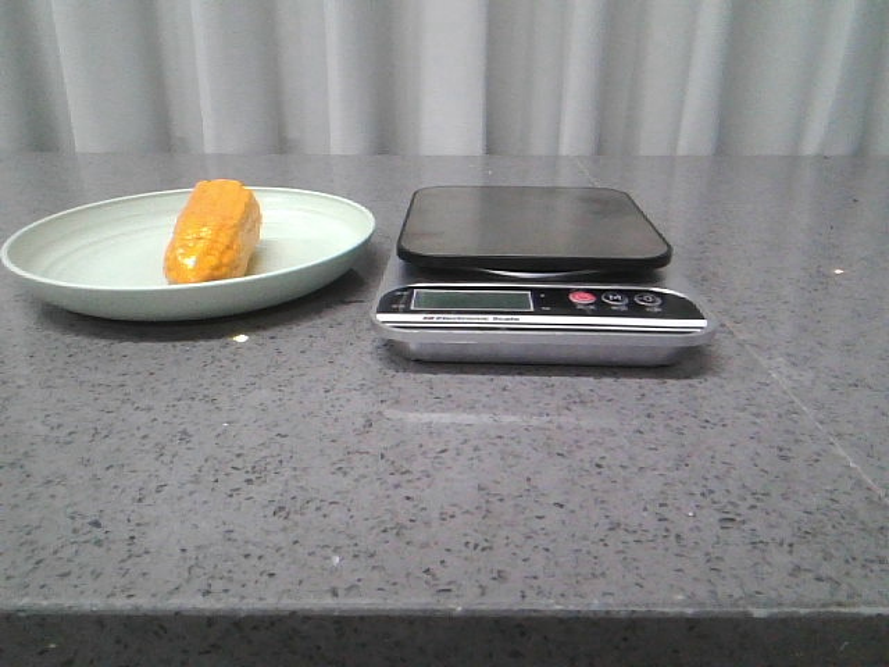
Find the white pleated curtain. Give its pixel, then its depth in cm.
(78, 77), 73.5 cm
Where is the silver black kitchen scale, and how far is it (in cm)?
(528, 275), 33.1 cm
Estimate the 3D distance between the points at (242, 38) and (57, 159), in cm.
30.4
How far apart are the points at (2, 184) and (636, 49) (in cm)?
75.1
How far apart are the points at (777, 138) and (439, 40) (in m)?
0.416
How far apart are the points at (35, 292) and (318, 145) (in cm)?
54.4
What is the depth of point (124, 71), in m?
0.754
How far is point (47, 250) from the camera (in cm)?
39.7
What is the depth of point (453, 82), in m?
0.736
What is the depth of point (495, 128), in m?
0.825
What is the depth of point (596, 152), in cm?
80.3
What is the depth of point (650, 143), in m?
0.823
